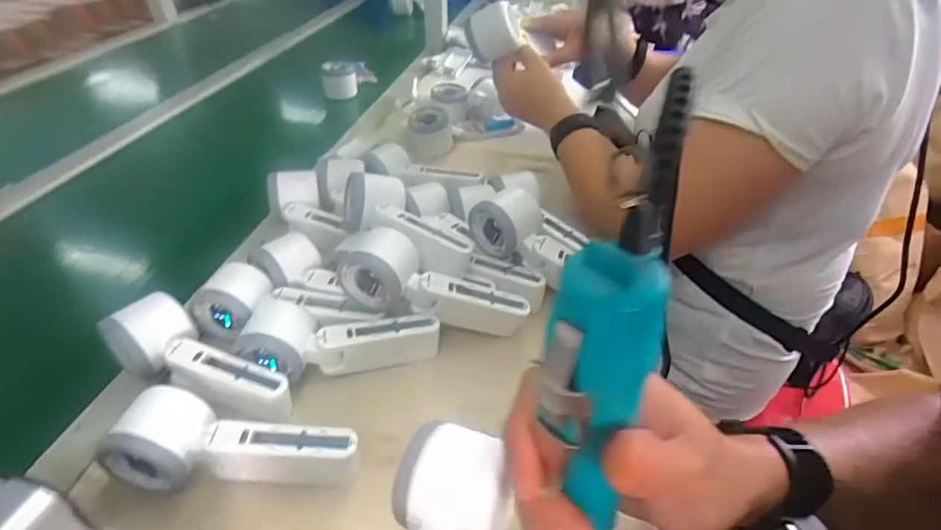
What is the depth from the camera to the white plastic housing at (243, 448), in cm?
36.4
